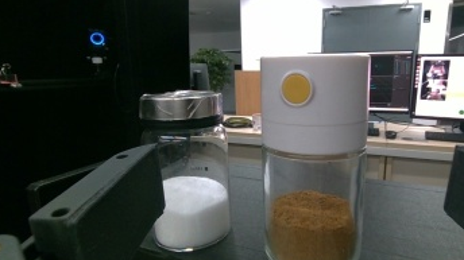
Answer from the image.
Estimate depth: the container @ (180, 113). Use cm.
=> Its depth is about 19.6 cm.
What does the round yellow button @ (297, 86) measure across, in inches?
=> Close to 0.6 in.
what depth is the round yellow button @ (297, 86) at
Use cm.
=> The depth is 14.8 cm.
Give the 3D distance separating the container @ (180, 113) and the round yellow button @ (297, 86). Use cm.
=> Roughly 8.9 cm in a straight line.
